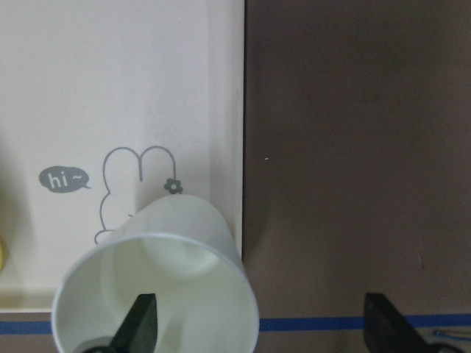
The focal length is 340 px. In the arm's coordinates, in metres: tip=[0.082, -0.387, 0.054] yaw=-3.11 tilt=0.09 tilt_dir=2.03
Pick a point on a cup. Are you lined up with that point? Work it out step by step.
Cup: at (174, 251)
Where the gripper would land: (254, 250)
Error right in the picture ≈ -0.050 m
Error up in the picture ≈ 0.003 m
Picture right, in the arm's axes = (cos(yaw), sin(yaw)) = (cos(-3.11), sin(-3.11)) = (-1.000, -0.032)
Picture up, in the arm's axes = (-sin(yaw), cos(yaw)) = (0.032, -1.000)
Move = error right × picture right + error up × picture up = -0.050 × (-1.000, -0.032) + 0.003 × (0.032, -1.000) = (0.050, -0.001) m
New position = tip + move = (0.082, -0.387) + (0.050, -0.001) = (0.132, -0.388) m
Distance to move = √(0.050² + (-0.001)²) = 0.050 m
Lined up (within 0.02 m)? 0.050 ≥ 0.02, so no
